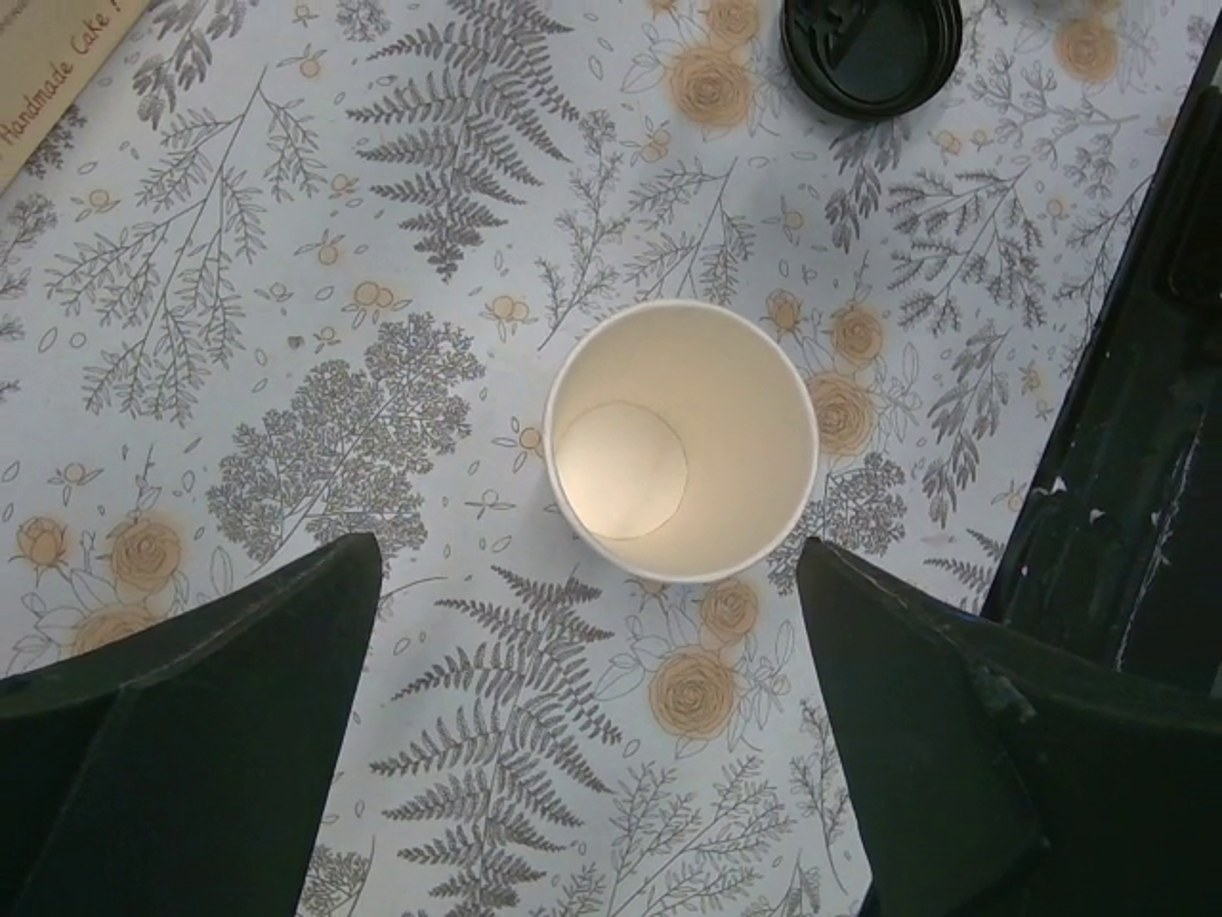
Q: In image coordinates, is the black lid located right or left of the white paper cup at pixel column 680, row 430? Answer in JSON.
A: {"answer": "right"}
Q: right or left: where does the innermost cup at pixel column 621, row 463 have to go to get to the black lid? Answer in JSON.
A: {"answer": "right"}
Q: Compared with the black lid, is the white paper cup at pixel column 680, row 430 down or up in the picture? Answer in JSON.
A: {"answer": "down"}
Q: Does the innermost cup at pixel column 621, row 463 have a width below 0.04 m? Answer in JSON.
A: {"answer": false}
